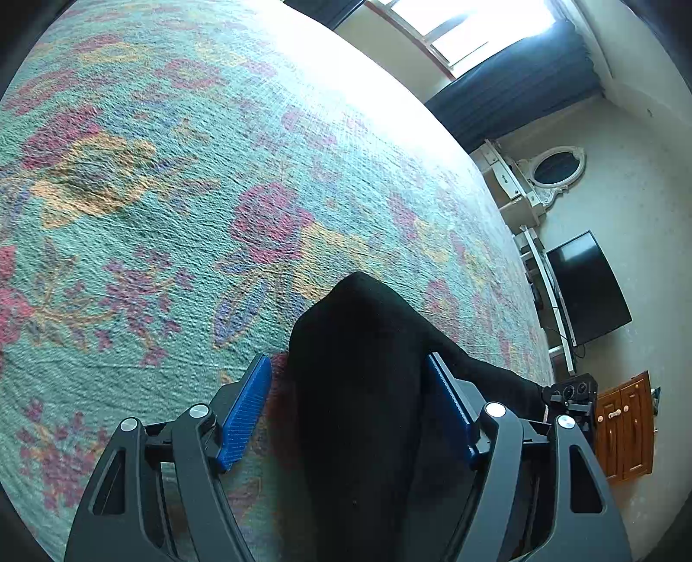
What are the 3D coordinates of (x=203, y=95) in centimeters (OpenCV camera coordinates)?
(-13.1, -17.9, 16.9)

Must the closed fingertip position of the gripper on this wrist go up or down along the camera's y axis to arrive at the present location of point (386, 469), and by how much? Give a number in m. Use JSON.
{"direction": "down", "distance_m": 0.044}

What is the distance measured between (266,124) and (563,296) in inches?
83.13

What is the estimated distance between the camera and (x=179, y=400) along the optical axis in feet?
0.30

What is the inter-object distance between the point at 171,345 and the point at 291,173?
0.16 metres

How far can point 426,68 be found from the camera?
2.03m

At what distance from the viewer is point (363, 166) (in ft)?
0.98

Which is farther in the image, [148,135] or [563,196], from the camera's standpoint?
[563,196]

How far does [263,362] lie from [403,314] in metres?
0.07

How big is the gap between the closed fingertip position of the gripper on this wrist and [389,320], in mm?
29

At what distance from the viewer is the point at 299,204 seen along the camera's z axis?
0.19 metres

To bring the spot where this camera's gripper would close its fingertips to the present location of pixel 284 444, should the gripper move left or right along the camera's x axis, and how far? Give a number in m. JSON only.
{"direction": "left", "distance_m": 0.030}

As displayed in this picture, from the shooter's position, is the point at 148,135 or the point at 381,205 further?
the point at 381,205

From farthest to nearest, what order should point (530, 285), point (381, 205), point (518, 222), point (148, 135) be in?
point (518, 222)
point (530, 285)
point (381, 205)
point (148, 135)

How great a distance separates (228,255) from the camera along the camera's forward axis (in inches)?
5.37

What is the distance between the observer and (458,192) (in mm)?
617

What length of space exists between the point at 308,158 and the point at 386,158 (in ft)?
0.59

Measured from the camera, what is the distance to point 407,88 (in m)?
2.25

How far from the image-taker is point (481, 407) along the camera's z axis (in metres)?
0.08

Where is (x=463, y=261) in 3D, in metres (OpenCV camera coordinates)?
(0.190, -0.045, 0.400)

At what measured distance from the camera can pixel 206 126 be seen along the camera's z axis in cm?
15.9

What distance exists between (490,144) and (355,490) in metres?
3.36

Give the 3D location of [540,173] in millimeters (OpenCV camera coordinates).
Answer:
(2161, -1290, 2155)

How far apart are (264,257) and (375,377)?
93 millimetres

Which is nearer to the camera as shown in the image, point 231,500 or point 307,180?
point 231,500

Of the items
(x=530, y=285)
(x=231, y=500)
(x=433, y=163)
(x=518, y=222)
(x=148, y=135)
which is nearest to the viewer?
(x=231, y=500)

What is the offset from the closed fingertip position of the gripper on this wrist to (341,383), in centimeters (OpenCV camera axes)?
(-0.2, 0.8, -1.6)
